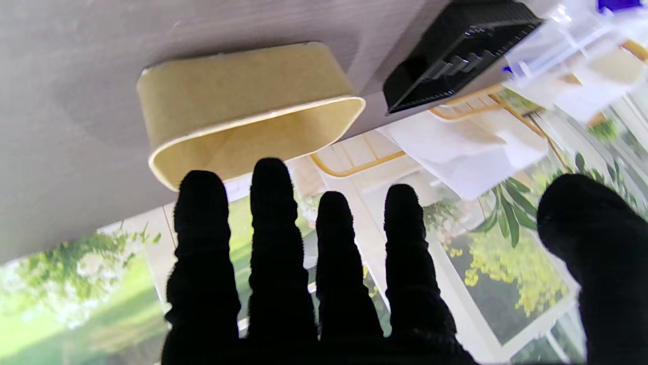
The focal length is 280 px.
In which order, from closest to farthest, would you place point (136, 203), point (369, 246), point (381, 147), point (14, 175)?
point (14, 175) < point (136, 203) < point (369, 246) < point (381, 147)

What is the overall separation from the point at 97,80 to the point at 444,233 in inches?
19.20

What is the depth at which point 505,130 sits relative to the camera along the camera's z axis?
61.2cm

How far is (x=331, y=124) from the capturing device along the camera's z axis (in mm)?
289

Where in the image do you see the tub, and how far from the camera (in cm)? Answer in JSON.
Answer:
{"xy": [243, 106], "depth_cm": 17.6}

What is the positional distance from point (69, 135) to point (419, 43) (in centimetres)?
33.0

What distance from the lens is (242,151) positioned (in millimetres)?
290

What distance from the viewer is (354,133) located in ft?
1.761

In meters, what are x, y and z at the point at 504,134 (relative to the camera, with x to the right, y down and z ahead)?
(0.383, -0.099, 0.606)

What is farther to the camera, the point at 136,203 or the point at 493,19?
the point at 136,203

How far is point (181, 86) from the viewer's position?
170mm

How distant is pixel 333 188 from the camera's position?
1.654 ft

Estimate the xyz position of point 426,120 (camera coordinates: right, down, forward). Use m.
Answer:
(0.204, -0.126, 0.586)

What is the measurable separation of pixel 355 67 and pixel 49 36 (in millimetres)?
236

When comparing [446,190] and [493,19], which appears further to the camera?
[446,190]

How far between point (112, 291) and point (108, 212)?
127mm

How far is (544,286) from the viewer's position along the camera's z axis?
0.472m

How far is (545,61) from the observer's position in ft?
1.314
